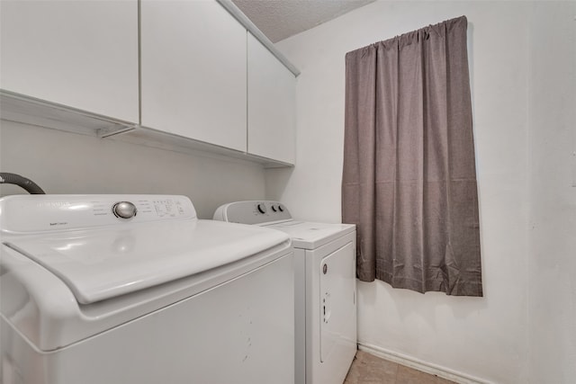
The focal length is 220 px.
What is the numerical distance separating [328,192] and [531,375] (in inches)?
59.7

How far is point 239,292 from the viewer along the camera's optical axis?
1.81ft

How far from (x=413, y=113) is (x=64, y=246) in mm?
1754

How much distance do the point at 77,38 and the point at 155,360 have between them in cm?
96

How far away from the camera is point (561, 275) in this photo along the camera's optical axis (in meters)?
0.86

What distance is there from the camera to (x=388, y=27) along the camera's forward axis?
1.58 meters

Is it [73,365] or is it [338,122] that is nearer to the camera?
[73,365]

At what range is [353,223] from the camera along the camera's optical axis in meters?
1.65

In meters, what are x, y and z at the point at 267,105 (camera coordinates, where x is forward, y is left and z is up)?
(1.59, 0.15, 0.63)

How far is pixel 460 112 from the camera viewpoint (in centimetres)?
133

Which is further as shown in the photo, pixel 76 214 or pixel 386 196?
pixel 386 196

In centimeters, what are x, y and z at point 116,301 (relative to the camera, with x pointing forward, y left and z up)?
(34, 27, -17)

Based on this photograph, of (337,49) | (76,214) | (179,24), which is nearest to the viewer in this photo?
(76,214)

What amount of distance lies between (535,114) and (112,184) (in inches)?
85.3

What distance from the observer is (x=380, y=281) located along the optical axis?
5.25 ft

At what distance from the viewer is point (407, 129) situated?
1.46m

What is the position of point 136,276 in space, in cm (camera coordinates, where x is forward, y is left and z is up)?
(37, 26, -14)

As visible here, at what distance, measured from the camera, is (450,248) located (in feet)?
4.37

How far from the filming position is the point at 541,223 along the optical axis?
1062 mm

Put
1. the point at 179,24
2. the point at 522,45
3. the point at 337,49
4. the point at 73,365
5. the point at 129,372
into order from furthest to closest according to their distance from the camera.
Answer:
the point at 337,49 > the point at 522,45 > the point at 179,24 > the point at 129,372 > the point at 73,365

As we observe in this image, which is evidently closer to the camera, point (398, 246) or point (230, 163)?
point (398, 246)

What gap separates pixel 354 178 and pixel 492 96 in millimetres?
921

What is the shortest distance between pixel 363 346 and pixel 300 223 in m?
1.03
